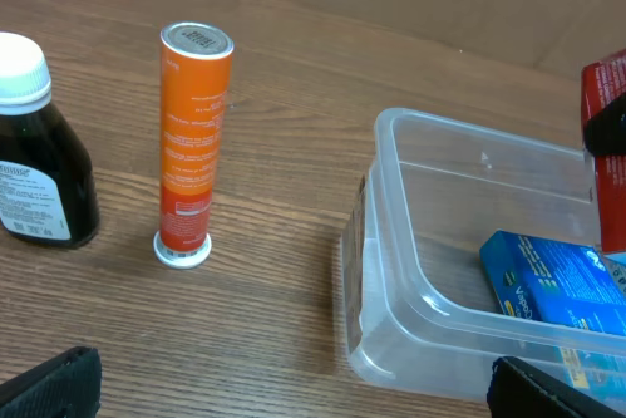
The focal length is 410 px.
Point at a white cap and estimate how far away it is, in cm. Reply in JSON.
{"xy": [0, 60], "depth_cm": 15.7}
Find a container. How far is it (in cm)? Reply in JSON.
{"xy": [466, 181], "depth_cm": 25.8}
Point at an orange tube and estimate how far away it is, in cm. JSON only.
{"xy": [196, 45], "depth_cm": 15.0}
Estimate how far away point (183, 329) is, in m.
0.221
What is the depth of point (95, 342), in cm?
20.5
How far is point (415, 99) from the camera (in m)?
0.446
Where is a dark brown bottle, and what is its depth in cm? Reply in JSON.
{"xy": [31, 162], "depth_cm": 18.3}
